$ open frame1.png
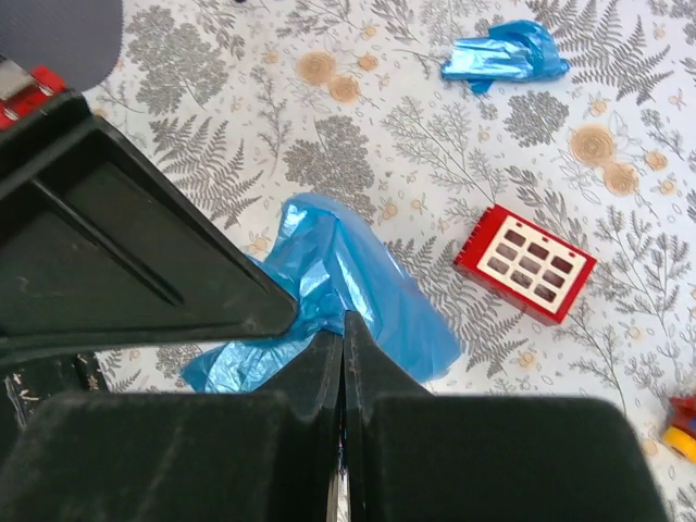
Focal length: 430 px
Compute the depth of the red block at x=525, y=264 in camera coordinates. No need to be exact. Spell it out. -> thirty-six centimetres
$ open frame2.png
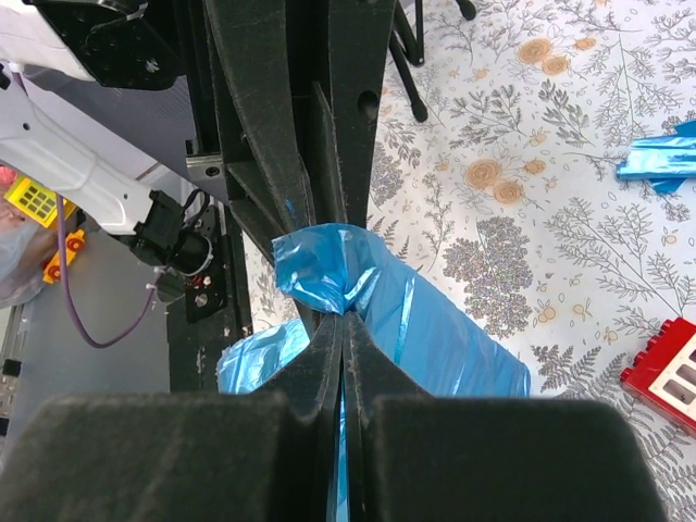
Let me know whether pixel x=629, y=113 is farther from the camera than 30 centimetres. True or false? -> true
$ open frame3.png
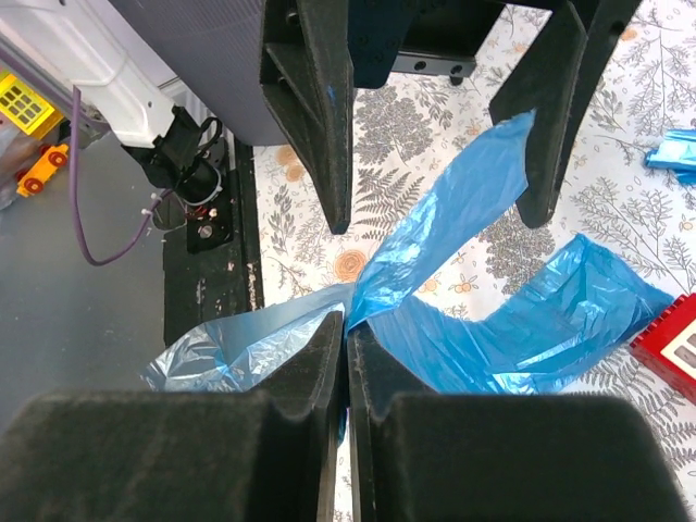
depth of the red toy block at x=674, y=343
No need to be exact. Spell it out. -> thirty-three centimetres
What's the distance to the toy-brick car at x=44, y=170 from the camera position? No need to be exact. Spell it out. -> seventy-seven centimetres
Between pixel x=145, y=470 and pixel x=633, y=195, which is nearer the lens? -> pixel x=145, y=470
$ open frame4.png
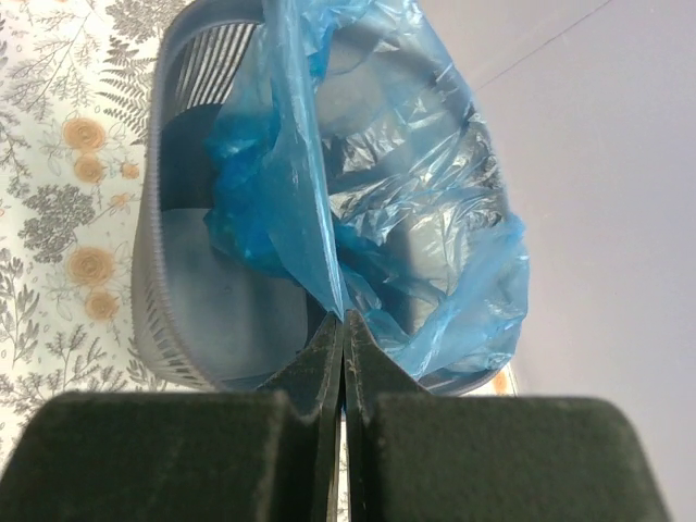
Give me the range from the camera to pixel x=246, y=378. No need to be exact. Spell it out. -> forty-eight centimetres
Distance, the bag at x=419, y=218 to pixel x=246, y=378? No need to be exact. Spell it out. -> twenty-nine centimetres
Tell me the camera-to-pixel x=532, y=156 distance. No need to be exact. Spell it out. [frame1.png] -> forty-one centimetres
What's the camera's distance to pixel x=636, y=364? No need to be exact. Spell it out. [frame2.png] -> thirty-two centimetres
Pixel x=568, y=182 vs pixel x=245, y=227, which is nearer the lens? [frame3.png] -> pixel x=568, y=182
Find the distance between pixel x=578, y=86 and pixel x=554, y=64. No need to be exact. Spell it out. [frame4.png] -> five centimetres
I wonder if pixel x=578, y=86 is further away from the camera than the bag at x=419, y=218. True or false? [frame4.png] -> true
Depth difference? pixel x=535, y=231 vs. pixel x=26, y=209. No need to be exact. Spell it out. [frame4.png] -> twenty-eight centimetres
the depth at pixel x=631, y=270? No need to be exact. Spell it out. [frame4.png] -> fifty-nine centimetres
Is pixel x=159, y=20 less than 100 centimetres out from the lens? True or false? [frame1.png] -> true
